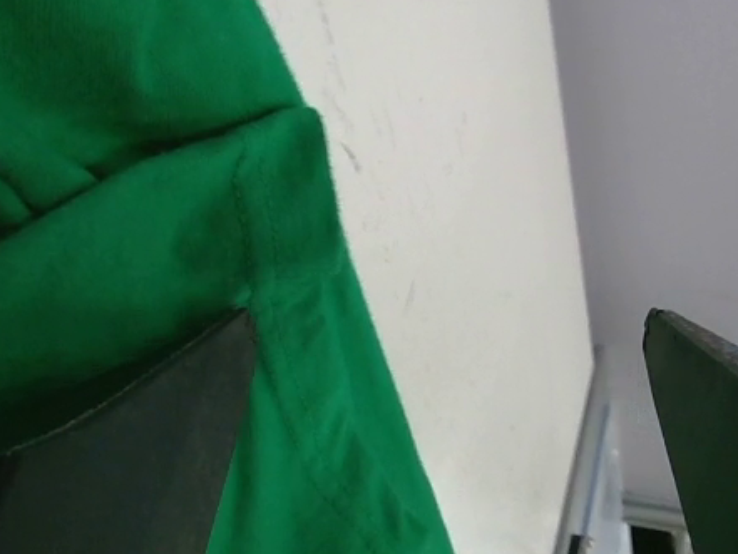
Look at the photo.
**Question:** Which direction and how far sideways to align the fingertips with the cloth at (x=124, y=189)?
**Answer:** 5.8 centimetres left

